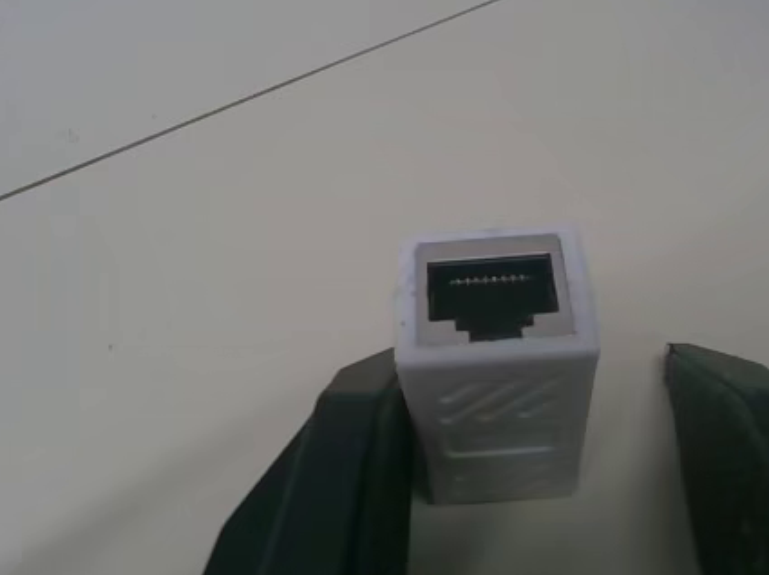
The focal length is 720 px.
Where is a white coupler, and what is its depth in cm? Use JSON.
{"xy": [496, 360], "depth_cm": 7.4}
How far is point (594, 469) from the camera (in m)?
0.09
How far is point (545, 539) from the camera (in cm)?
8.9
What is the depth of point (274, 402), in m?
0.10
